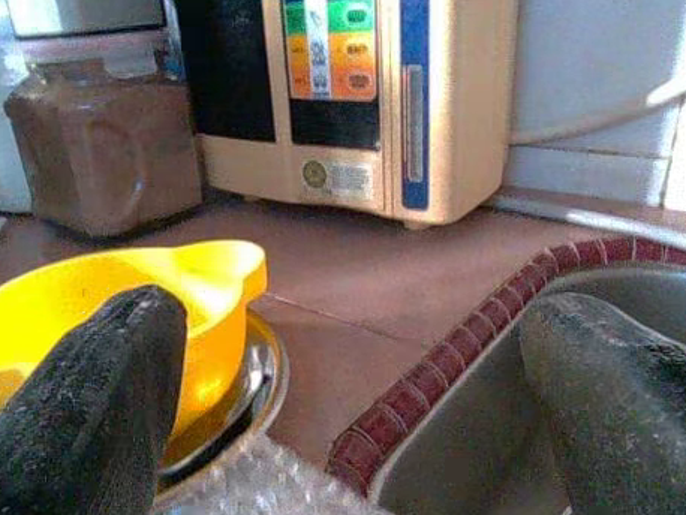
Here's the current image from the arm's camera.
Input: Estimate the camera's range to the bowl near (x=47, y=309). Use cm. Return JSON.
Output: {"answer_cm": 25.6}
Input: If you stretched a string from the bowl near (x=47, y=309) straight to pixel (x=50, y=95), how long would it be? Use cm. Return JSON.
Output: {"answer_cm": 20.6}
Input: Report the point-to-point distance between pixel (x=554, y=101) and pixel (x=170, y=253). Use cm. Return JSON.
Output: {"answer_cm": 33.7}
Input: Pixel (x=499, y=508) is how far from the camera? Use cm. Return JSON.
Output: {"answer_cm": 36.2}
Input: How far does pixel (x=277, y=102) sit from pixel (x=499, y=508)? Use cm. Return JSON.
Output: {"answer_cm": 29.9}
